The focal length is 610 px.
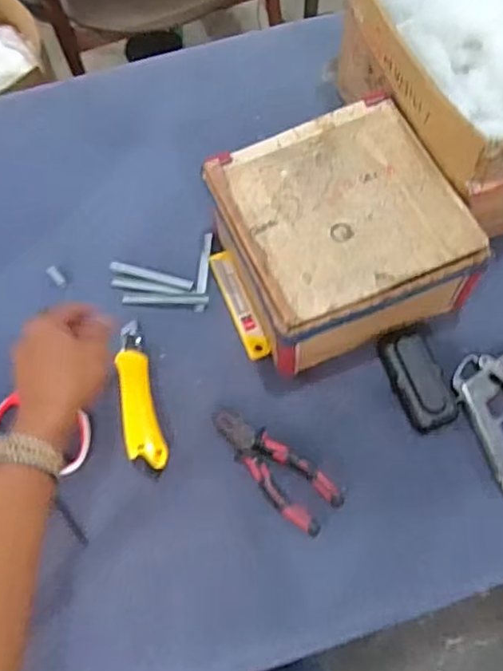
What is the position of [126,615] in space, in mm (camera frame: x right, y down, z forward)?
(-120, 269, 598)

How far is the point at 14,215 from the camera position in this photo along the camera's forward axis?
79.0 cm

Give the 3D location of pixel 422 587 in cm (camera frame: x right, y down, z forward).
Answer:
(16.5, 24.2, 59.9)

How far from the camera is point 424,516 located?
0.61m

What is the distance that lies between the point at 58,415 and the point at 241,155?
1.066 ft

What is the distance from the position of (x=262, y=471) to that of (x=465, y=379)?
23.4cm

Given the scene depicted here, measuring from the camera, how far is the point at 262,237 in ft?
1.92

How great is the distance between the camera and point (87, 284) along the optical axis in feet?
2.33

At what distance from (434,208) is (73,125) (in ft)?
1.73

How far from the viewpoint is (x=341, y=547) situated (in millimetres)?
599

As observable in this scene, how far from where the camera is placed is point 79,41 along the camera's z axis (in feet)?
4.51

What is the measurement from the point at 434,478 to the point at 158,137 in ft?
1.83

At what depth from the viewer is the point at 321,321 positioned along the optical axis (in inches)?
21.85

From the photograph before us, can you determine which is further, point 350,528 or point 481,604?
point 481,604

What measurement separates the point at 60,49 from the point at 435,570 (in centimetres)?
133.7

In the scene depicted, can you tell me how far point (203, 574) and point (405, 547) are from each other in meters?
0.20

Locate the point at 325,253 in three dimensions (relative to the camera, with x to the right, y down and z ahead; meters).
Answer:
(0.071, -0.079, 0.578)

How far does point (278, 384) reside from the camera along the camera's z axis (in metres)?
0.66

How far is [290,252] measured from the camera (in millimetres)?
578

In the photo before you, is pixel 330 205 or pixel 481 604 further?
pixel 481 604

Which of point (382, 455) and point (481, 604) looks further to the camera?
point (481, 604)
